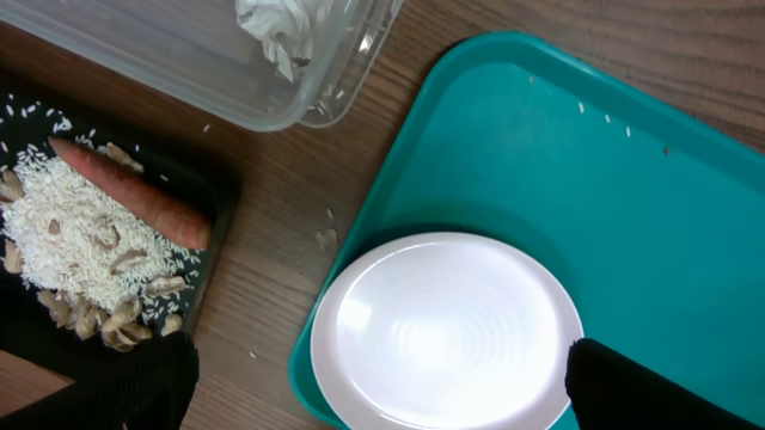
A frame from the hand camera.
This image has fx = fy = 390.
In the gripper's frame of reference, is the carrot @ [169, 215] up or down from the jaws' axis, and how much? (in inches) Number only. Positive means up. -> -1.5
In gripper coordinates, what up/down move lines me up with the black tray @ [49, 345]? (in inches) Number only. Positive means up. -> -6.1
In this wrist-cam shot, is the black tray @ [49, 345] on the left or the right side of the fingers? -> left
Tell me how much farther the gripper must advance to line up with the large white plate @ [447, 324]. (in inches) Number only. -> 5.9
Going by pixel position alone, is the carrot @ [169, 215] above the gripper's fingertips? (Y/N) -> Y.
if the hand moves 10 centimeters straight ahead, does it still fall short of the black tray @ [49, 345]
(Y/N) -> Y.
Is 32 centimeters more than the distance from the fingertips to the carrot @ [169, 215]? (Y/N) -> Y.
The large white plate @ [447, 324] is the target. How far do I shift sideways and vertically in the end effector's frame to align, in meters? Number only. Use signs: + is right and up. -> (+0.047, -0.124)
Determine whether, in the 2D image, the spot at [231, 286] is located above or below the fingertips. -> Above.
